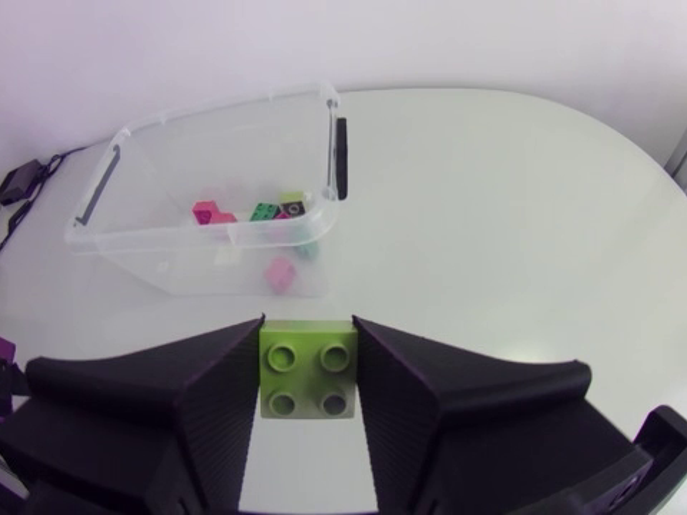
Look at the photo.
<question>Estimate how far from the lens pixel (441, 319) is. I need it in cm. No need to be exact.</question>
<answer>Depth: 35 cm.</answer>
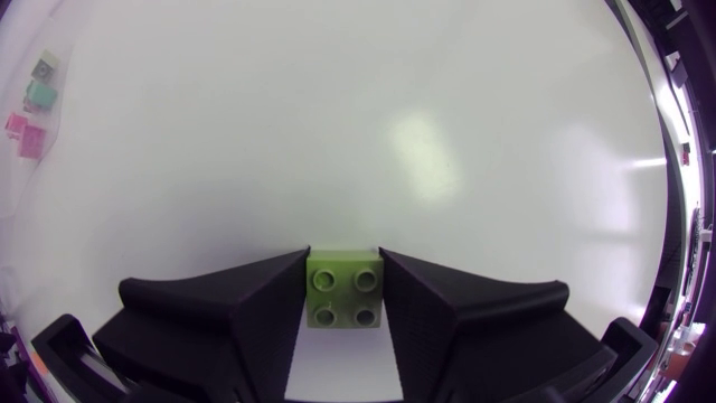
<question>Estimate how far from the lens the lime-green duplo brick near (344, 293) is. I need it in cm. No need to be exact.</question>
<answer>Depth: 10 cm.</answer>
